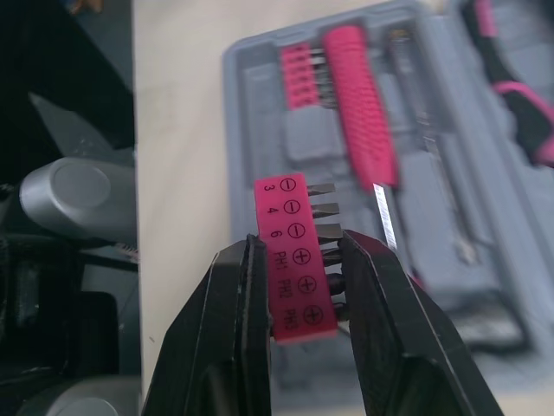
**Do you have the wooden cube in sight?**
No.

